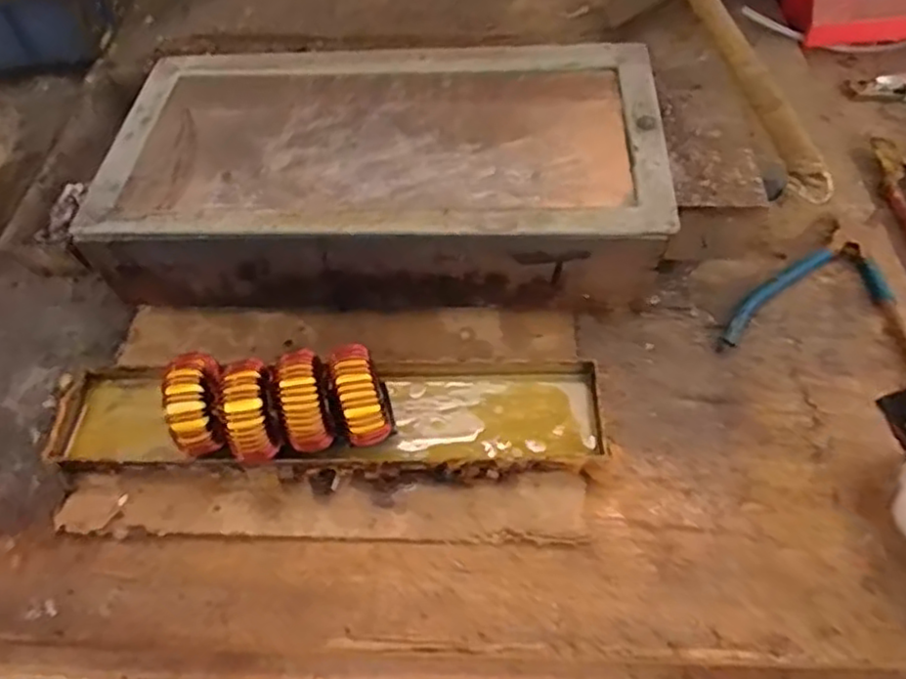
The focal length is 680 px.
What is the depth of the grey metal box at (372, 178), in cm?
44.3
